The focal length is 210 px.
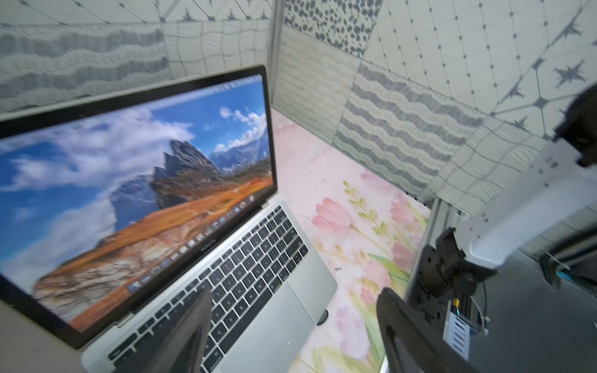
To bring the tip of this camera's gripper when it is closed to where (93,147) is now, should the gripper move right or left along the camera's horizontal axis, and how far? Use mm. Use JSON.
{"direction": "left", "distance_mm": 163}

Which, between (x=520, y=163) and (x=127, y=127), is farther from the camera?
(x=520, y=163)

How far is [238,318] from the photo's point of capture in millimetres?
299

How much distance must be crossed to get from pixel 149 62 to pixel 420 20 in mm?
664

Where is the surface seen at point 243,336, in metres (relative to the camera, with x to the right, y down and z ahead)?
(-0.072, 0.205, 0.296)

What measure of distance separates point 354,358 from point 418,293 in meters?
0.19

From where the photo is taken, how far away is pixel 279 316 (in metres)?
0.33

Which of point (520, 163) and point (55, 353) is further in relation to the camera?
point (520, 163)

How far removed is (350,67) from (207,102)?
22.25 inches

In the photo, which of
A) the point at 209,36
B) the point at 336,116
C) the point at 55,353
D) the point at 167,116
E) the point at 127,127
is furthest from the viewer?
the point at 336,116

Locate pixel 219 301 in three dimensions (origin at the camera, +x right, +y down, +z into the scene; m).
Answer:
(-0.104, 0.156, 0.290)

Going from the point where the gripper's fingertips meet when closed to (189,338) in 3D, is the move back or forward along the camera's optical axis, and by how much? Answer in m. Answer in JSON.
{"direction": "back", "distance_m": 0.018}

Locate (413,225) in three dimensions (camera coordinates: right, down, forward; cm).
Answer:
(33.0, 11.2, 57.9)

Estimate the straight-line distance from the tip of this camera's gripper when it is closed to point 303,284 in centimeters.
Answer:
30.4

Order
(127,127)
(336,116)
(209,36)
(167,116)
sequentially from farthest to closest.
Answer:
(336,116) → (209,36) → (167,116) → (127,127)

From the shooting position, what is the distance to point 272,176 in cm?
36.7

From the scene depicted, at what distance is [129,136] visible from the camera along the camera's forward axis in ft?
0.61

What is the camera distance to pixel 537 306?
47.7cm

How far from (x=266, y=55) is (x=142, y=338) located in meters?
0.83

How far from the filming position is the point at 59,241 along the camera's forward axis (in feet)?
0.56

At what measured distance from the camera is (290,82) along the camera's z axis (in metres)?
0.83

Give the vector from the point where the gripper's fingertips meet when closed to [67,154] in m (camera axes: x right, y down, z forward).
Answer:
(-0.173, -0.070, 0.064)

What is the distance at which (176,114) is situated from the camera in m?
0.21

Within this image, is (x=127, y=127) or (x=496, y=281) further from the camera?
(x=496, y=281)

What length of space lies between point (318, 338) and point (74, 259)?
13.89 inches

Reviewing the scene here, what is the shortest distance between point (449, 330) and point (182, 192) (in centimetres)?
53.1

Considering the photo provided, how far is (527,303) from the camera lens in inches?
18.77
